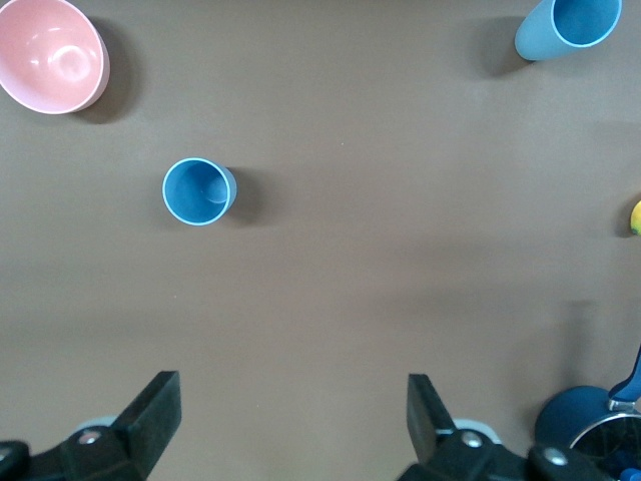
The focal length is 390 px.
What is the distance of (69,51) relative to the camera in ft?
1.64

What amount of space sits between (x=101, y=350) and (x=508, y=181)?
2.192 ft

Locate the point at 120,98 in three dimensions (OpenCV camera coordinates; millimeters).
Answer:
(-277, -196, 527)

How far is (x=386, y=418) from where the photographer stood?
63.7 cm

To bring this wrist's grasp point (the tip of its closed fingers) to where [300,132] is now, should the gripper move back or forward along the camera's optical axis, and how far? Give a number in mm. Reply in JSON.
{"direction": "forward", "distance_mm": 379}

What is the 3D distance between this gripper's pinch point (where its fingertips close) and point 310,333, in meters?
0.45

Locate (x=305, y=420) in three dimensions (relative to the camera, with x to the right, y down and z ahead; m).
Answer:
(-0.028, 0.292, 0.633)

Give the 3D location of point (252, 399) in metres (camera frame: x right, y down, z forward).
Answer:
(-0.113, 0.254, 0.623)

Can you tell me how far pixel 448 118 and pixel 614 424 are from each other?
1.664 ft

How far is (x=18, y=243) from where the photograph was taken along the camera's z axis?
0.56 metres

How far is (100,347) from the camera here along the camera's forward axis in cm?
59.8

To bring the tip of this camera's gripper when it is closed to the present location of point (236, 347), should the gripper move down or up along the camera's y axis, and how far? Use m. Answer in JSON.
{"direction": "down", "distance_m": 0.104}

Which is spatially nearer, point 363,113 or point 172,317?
point 363,113

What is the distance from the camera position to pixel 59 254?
1.861 ft

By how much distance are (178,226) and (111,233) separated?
0.10 meters

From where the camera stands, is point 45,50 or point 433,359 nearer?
point 45,50

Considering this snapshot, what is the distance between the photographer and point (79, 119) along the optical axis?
0.53 m

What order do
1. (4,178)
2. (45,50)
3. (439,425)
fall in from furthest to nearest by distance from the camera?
(4,178)
(45,50)
(439,425)

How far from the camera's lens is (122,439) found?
0.11m

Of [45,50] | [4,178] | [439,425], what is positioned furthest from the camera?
[4,178]

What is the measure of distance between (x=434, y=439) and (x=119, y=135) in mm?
567

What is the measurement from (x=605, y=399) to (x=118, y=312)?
0.76 metres

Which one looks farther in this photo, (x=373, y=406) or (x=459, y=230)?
(x=373, y=406)

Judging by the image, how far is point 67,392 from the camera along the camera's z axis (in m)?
0.61

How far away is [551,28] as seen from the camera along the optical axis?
17.42 inches

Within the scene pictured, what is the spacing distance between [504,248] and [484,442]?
0.54 metres

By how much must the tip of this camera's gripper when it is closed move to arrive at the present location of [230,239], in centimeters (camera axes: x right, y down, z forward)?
(-12.5, -6.3, 40.6)
